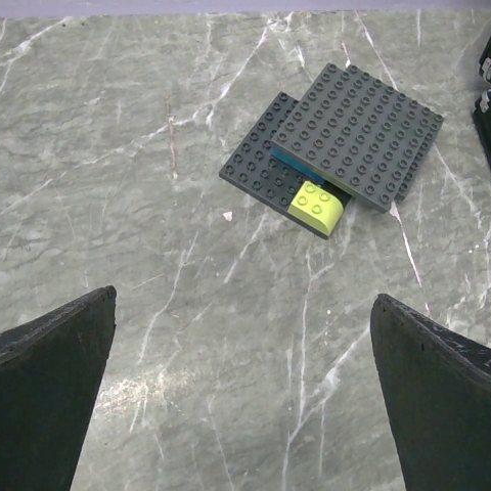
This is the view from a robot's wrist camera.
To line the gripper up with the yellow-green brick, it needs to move 2.3 inches right.
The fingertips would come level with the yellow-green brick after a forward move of 8.6 inches.
